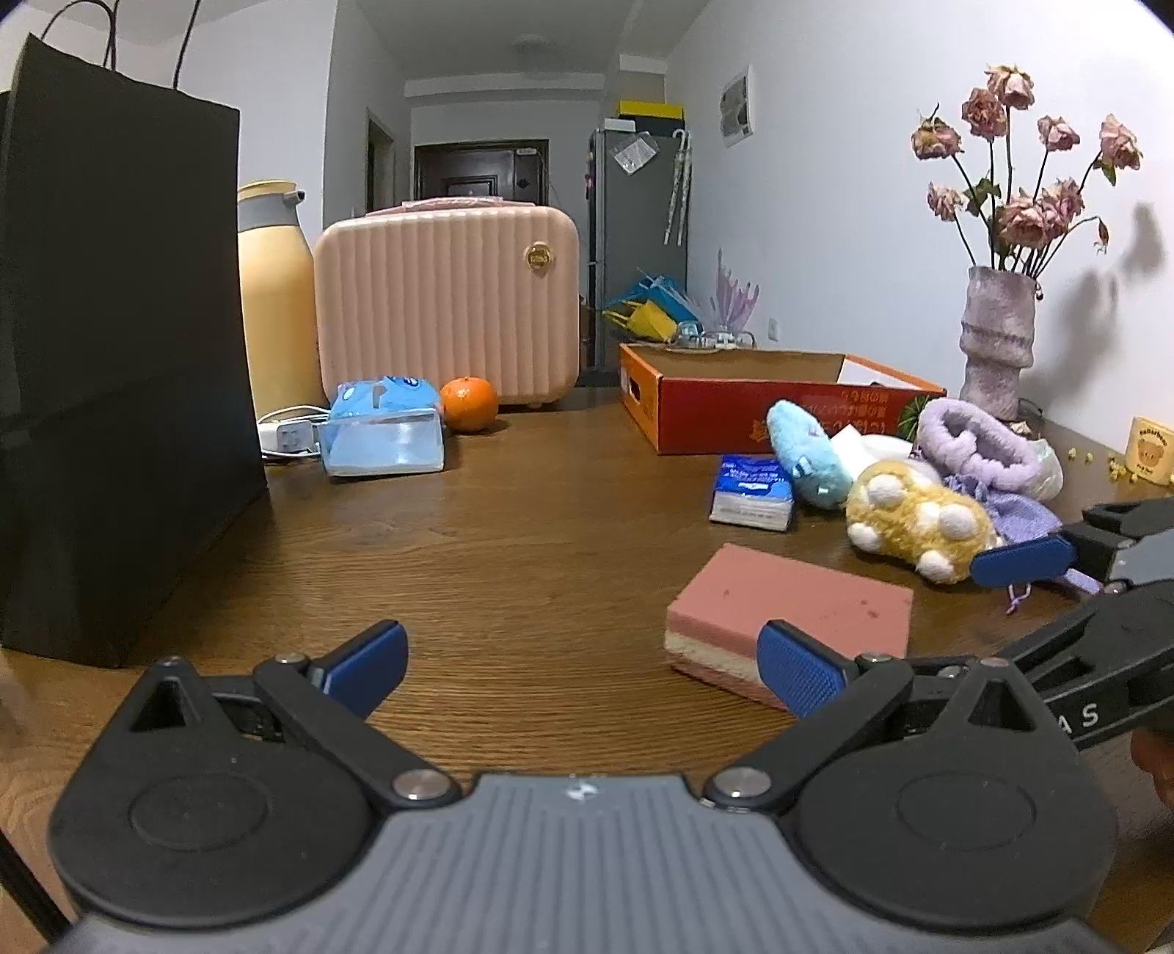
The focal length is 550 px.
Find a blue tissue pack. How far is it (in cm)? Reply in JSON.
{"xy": [752, 488], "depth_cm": 35.6}
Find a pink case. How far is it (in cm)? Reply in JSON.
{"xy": [438, 289], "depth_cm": 56.5}
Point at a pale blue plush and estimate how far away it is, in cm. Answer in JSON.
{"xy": [805, 452], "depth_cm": 36.1}
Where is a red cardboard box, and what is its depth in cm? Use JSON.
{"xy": [695, 402], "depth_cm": 47.6}
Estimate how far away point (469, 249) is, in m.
0.55
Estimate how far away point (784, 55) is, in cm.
152.3
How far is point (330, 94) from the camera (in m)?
2.09
